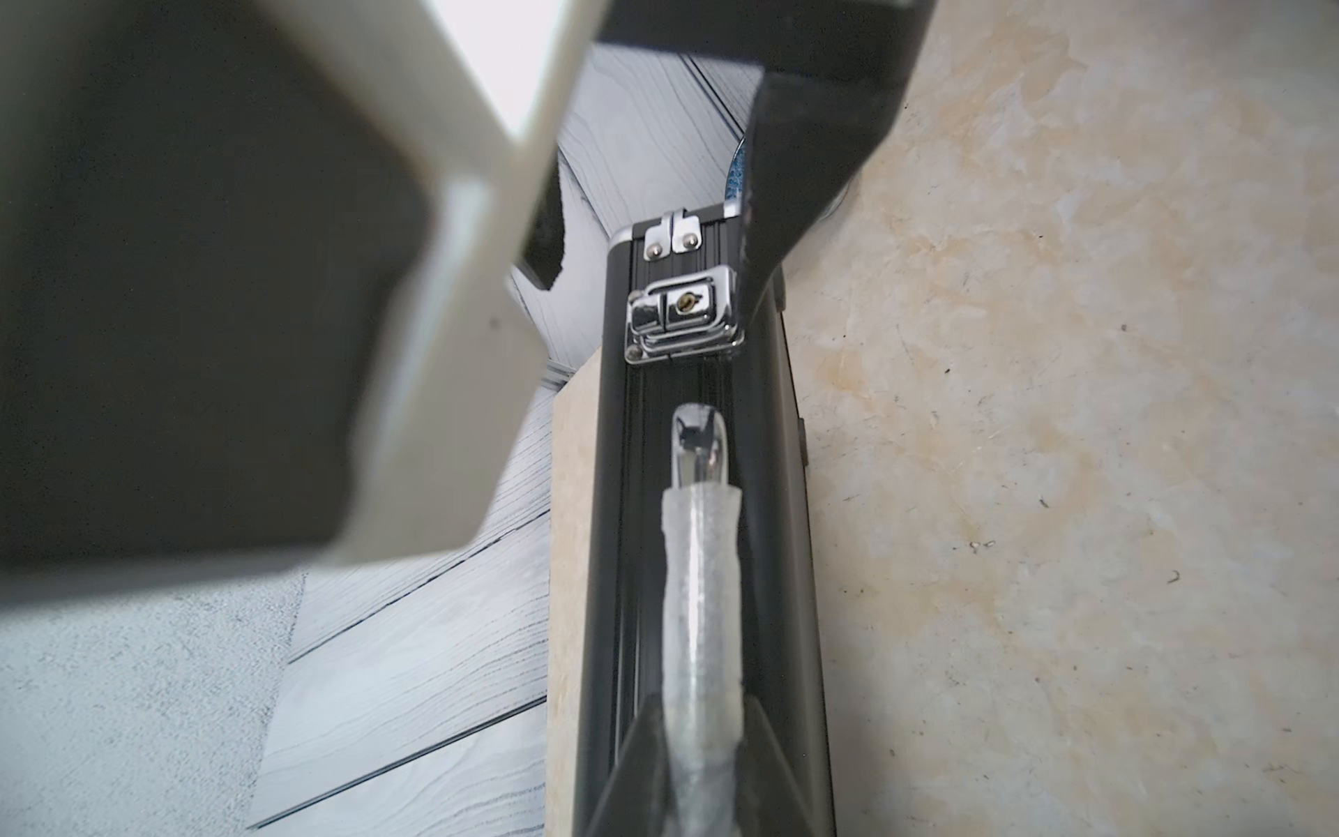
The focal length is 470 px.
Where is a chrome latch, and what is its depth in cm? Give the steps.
Position in the image: (681, 315)
Opposite edges: (674, 277), (686, 355)
Apparent span = sqrt((686 - 674)^2 + (355 - 277)^2) = 79 px
Physical span ≈ 2.7 cm
Distance = focal length * physical span / apparent span = 470 * 2.7 / 79 = 16.1 cm
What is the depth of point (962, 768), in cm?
22.3
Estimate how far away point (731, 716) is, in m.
0.076
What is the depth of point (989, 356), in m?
0.259
